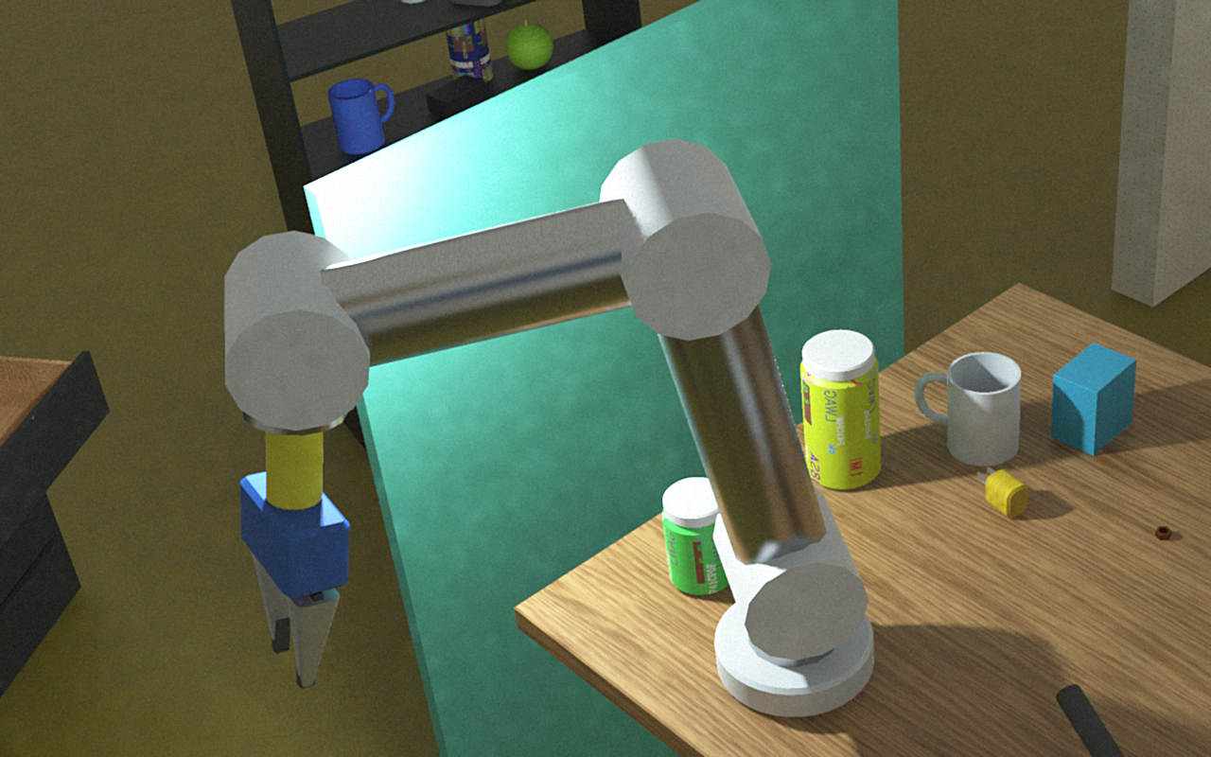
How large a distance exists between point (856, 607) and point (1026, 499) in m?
0.31

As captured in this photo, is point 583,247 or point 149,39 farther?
point 149,39

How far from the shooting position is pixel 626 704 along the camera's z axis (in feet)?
5.33

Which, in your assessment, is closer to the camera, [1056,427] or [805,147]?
[1056,427]

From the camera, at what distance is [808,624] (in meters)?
1.52

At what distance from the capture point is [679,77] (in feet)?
6.10

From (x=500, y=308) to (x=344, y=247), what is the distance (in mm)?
378

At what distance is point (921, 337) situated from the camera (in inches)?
126.00

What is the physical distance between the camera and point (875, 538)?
1.75 meters

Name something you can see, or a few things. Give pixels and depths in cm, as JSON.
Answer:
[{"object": "mug", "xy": [978, 407], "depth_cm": 177.4}, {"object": "block", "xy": [1093, 398], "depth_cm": 177.1}]

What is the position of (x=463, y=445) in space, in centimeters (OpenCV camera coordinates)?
(-14.7, 6.9, 186.5)

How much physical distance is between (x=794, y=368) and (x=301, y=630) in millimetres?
896

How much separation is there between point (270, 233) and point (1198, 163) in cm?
183.9

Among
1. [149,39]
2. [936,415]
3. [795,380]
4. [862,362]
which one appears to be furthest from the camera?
[149,39]

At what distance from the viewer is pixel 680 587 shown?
170.5 centimetres

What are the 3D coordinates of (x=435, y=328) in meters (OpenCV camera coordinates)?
(-0.126, -0.037, 1.337)

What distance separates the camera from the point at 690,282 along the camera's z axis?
4.282ft

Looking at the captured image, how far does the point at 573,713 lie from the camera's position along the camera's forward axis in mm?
2164
